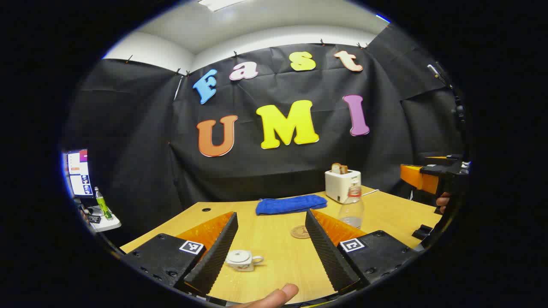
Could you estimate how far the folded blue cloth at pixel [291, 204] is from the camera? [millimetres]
595 millimetres.
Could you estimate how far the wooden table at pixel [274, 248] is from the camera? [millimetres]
312 millimetres.
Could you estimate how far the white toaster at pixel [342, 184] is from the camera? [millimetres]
520 millimetres.
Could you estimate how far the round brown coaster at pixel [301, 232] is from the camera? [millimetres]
384 millimetres.
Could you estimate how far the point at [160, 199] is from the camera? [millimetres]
646 millimetres.
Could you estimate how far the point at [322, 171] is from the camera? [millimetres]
733 millimetres.
